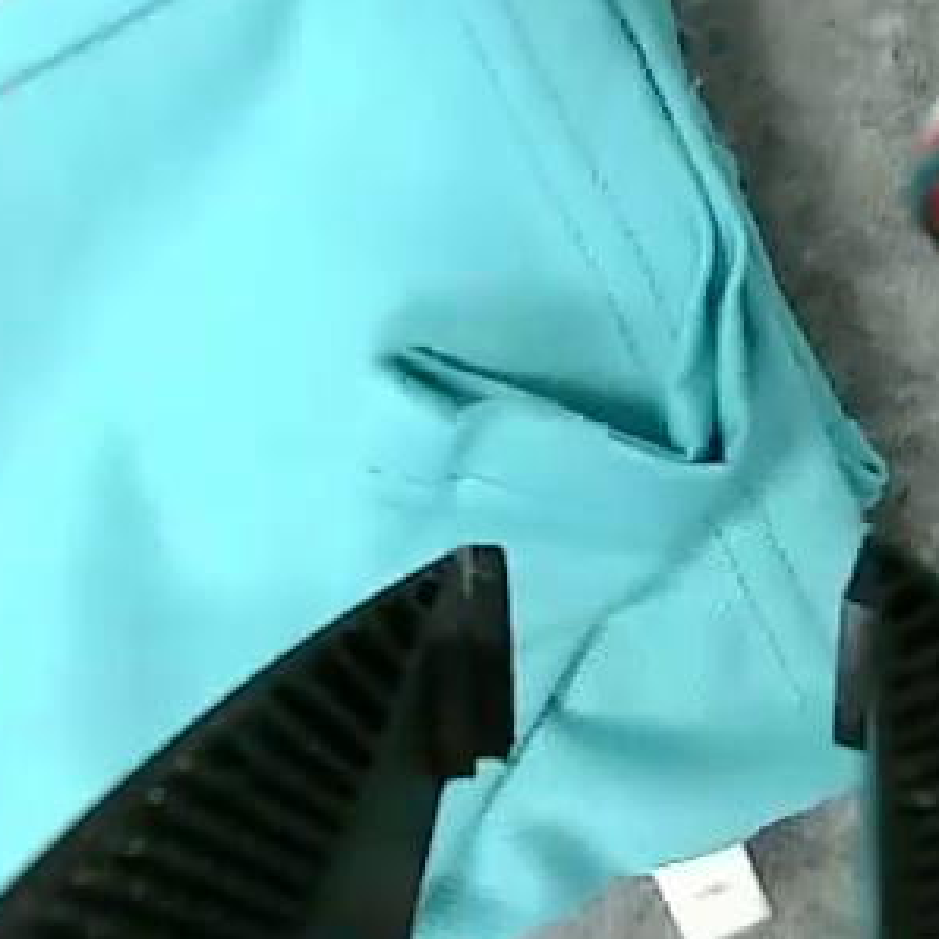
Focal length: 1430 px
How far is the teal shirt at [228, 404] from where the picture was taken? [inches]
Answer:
About 8 inches
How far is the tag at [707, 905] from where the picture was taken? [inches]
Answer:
About 9 inches
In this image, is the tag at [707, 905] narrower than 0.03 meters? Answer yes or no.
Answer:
Yes
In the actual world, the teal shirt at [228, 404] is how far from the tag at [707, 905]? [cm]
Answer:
About 11 centimeters
